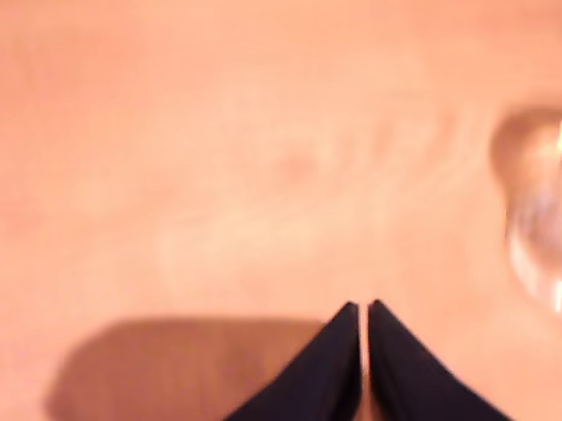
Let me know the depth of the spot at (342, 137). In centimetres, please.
24.8 centimetres
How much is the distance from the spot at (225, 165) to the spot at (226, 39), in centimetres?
6.6 centimetres
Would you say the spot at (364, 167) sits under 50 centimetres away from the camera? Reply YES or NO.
YES
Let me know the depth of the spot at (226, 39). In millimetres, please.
274 millimetres
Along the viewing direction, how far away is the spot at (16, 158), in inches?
9.4 inches
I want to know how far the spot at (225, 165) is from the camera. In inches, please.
9.4 inches
